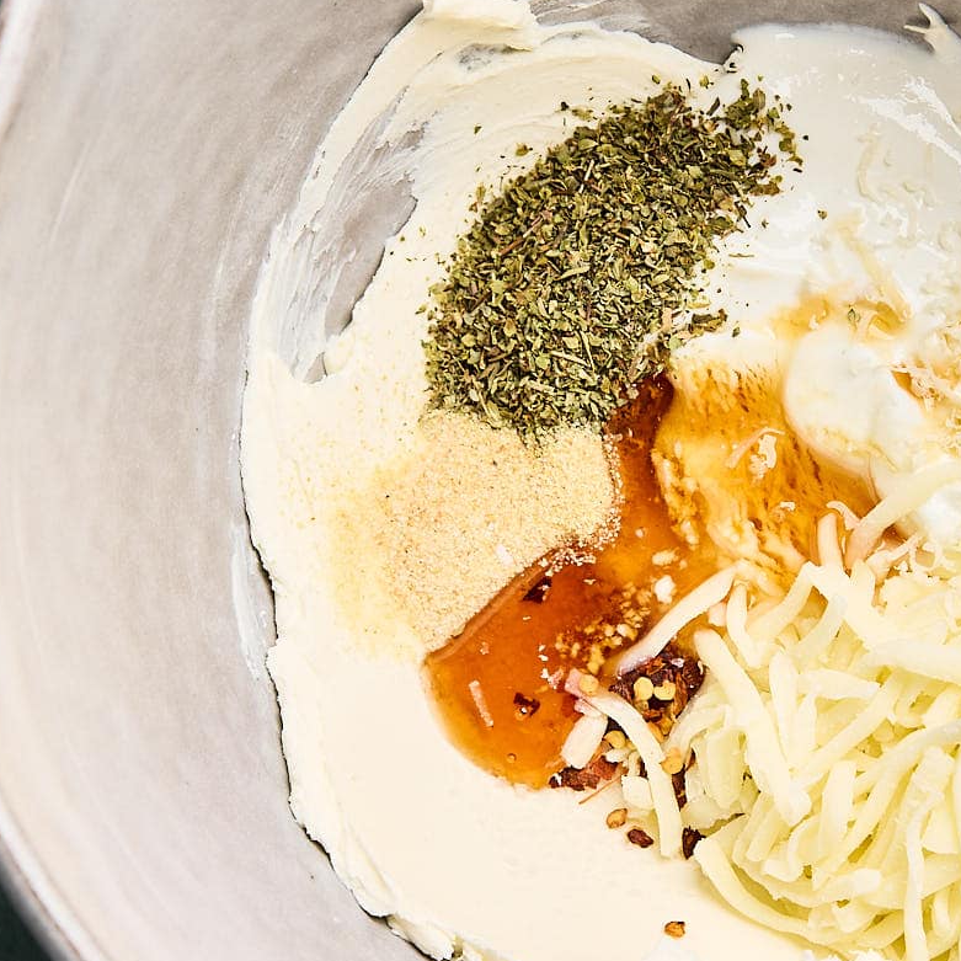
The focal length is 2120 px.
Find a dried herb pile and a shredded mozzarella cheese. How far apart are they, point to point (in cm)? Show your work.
Dried herb pile: at (598, 256), depth ~ 33.7 cm
Shredded mozzarella cheese: at (930, 775), depth ~ 31.7 cm
Gap across the image ~ 9.4 cm
Depth gap = 33.7 - 31.7 = 2.0 cm
Distance = sqrt(gap across the image**2 + depth gap**2) = sqrt(9.4**2 + 2.0**2) = 9.6 cm
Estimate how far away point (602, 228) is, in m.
0.34
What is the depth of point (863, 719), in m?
0.32
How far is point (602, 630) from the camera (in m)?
0.34
